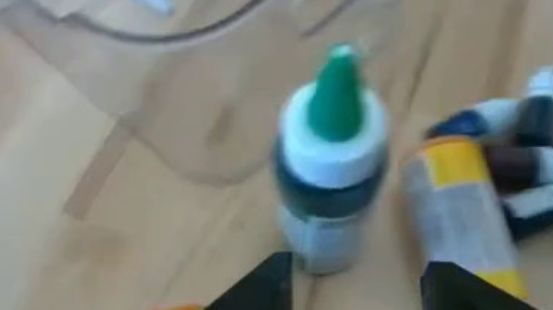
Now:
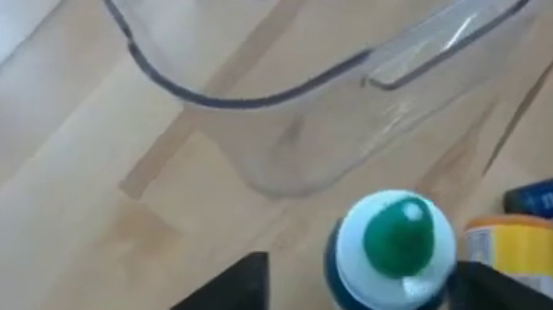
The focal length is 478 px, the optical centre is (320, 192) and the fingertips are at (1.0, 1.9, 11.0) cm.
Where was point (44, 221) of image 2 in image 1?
out of view
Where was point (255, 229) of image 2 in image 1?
[205, 221]
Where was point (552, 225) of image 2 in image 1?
[472, 141]
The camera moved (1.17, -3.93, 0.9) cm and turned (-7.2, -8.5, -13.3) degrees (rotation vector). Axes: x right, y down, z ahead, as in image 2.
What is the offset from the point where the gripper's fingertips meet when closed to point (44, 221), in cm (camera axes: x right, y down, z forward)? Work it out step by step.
Same point in image 1: out of view, so can't triangulate
Depth ≈ 21.1 cm
Right of the camera = (x - centre x) * depth / focal length = (44 - 320) * 21.1 / 478 = -12.2 cm
Down from the camera = (y - centre y) * depth / focal length = (221 - 192) * 21.1 / 478 = 1.3 cm
Offset = (right, down, depth) - fingertips = (-12.2, 1.3, 21.1) - (1.0, 1.9, 11.0) = (-13.2, -0.6, 10.1) cm
Between the fingers? no
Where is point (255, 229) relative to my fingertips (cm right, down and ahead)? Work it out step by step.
Same point in image 1: (205, 221)
Lens distortion: small
Corrected for the turn = (205, 221) rotated by (7.2, 8.5, 13.3) degrees = (281, 143)
Parallax in y = 143 - 229 = -86 px
Pixels from centre = 143 - 192 = -49 px
Depth = (focal length * move down - pixels from centre * move ahead) / parallax = (478 * (-3.93) - (-49) * 0.9) / (-86) = (-1878.54 - (-44.1)) / (-86) = -1834.44 / (-86) = 21.3 cm
Right of the camera = (x - centre x) * depth / focal length = (255 - 320) * 21.3 / 478 = -2.9 cm
Down from the camera = (y - centre y) * depth / focal length = (229 - 192) * 21.3 / 478 = 1.6 cm
Offset = (right, down, depth) - fingertips = (-2.9, 1.6, 21.3) - (1.0, 1.9, 11.0) = (-3.9, -0.3, 10.3) cm
Between the fingers? no
